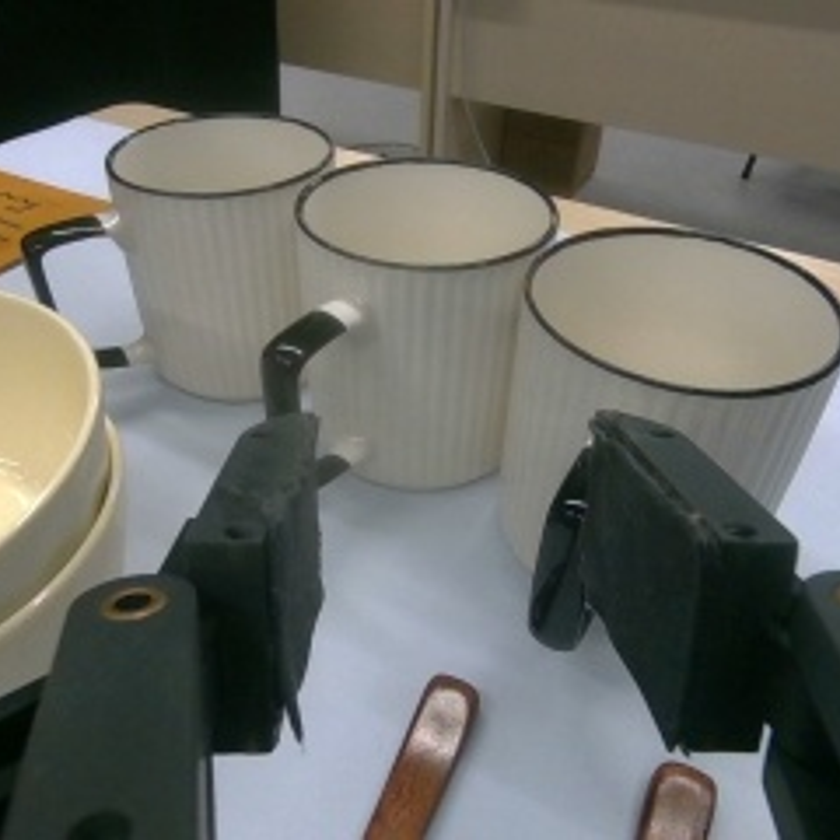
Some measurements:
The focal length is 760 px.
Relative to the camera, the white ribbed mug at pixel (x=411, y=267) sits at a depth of 0.22 meters.
